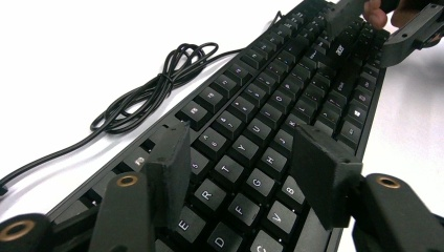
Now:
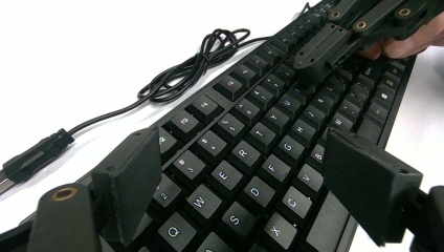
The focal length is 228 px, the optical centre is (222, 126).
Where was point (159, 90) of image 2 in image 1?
[116, 120]
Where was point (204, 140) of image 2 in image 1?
hidden
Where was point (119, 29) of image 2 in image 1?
[73, 47]
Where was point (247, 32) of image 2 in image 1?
[215, 46]
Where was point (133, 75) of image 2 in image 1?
[87, 101]
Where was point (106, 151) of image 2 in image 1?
[50, 199]
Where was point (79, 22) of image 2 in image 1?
[23, 39]
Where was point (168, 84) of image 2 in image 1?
[126, 111]
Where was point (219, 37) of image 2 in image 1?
[185, 52]
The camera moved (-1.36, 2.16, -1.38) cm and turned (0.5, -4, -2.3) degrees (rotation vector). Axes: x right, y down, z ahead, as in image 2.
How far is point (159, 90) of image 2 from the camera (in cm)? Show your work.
In image 1: (116, 120)
Lens distortion: small
Without the rotation = (116, 120) rotated by (-0.5, 4, 2.3) degrees = (135, 118)
Shift in y = 118 - 90 = 28 px
Pixels from centre = 118 - 126 = -8 px
Depth = (focal length * move down - pixels from centre * move ahead) / shift = (228 * 2.16 - (-8) * (-1.38)) / 28 = (492.48 - 11.04) / 28 = 481.44 / 28 = 17.2 cm
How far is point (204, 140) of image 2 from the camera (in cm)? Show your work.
In image 1: hidden, so can't triangulate
Depth by eye ≈ 13.6 cm
